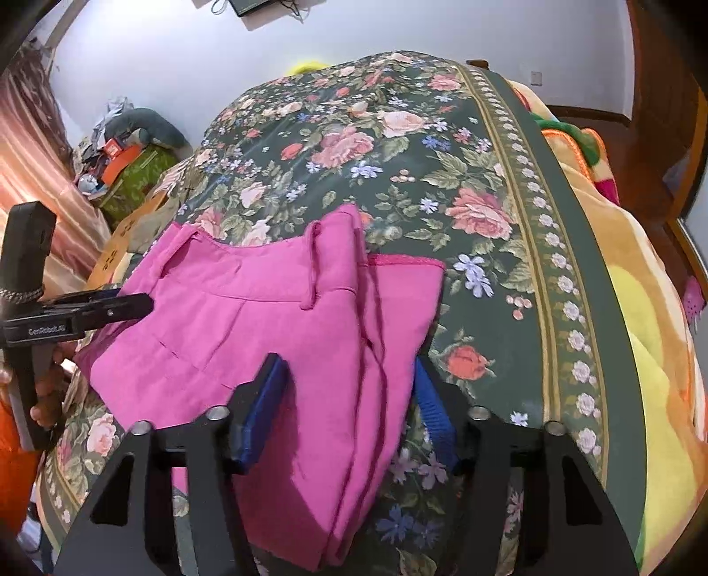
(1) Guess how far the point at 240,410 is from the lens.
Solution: The point at 240,410 sits about 7.7 centimeters away.
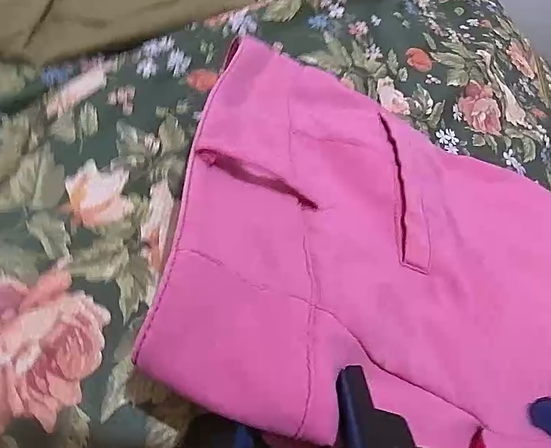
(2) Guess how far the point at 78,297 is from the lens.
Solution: The point at 78,297 sits about 13.4 centimeters away.
